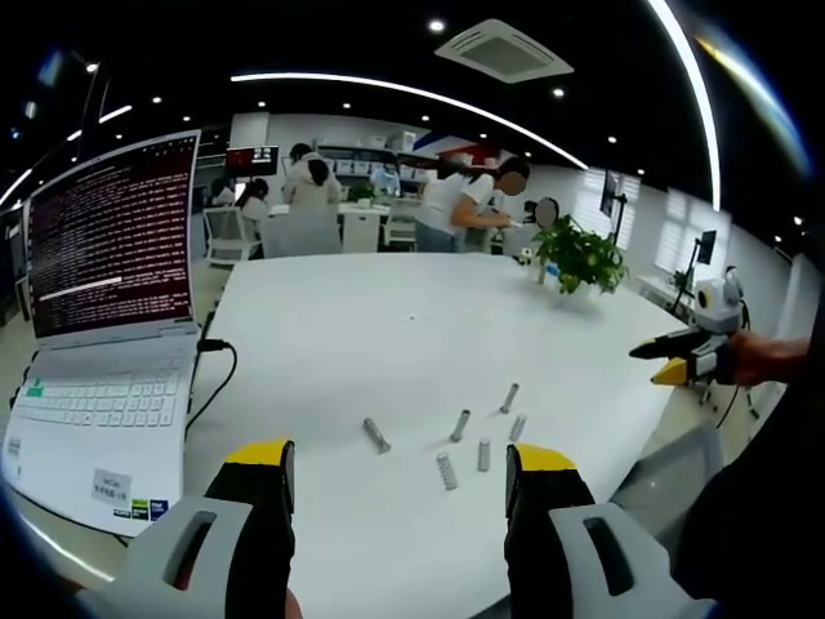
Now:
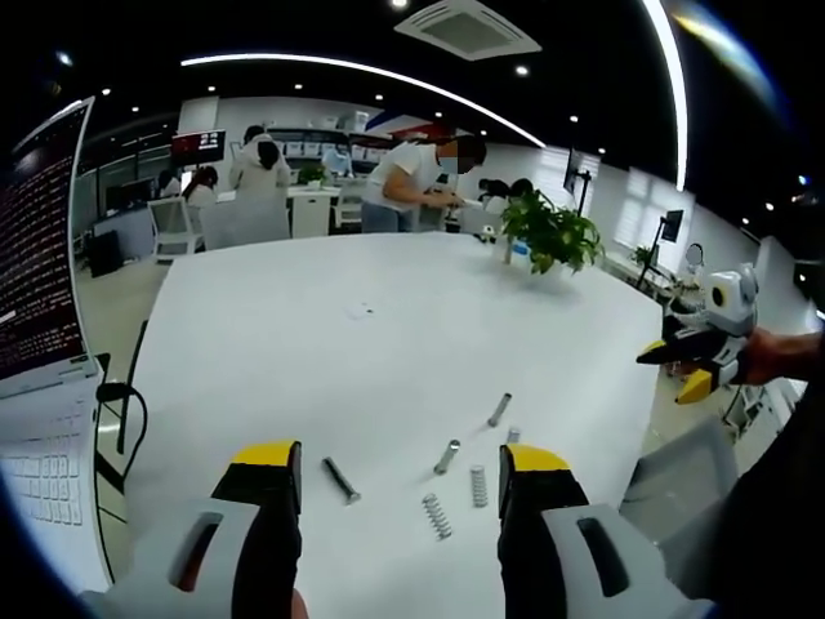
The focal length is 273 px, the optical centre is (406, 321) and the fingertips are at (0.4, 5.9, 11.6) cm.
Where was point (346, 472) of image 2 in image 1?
[381, 429]
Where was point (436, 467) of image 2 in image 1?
[452, 436]
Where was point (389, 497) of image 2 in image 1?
[411, 452]
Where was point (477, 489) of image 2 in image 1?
[483, 457]
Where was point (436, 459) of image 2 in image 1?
[452, 429]
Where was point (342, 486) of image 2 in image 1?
[376, 440]
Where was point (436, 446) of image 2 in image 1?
[454, 421]
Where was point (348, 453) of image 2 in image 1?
[384, 418]
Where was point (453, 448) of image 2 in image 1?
[464, 415]
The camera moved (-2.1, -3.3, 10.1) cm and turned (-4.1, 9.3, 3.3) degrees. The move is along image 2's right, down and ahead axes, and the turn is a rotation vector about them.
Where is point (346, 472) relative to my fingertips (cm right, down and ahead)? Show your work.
In image 1: (381, 429)
Lens distortion: too large to triangulate
Estimated depth ≈ 26.6 cm
Right of the camera ≈ -6.7 cm
Down from the camera ≈ 16.8 cm
From the fingertips = (right, down, depth) − fingertips = (-6.7, 16.8, 26.6) − (0.4, 5.9, 11.6) = (-7.1, 10.9, 15.0) cm
If I closed now, would that point be between the fingertips? no
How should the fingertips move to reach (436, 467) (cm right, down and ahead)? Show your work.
In image 1: (452, 436)
Lens distortion: too large to triangulate
Estimated depth ≈ 28.3 cm
Right of the camera ≈ 3.4 cm
Down from the camera ≈ 16.9 cm
From the fingertips = (right, down, depth) − fingertips = (3.4, 16.9, 28.3) − (0.4, 5.9, 11.6) = (3.0, 11.0, 16.7) cm
If I closed now, would that point be between the fingertips? no
